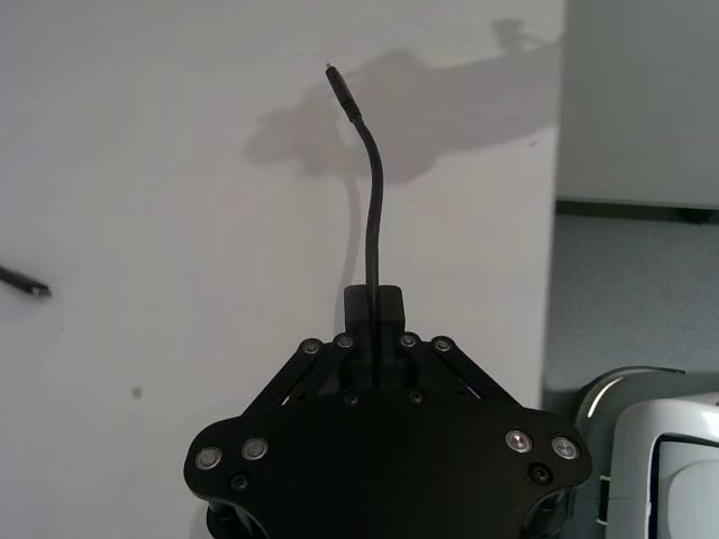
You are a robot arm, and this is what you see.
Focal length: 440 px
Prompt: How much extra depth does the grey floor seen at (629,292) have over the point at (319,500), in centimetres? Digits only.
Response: 116.9

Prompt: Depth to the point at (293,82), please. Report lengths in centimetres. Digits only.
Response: 33.5

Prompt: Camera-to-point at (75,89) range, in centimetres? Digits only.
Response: 38.9

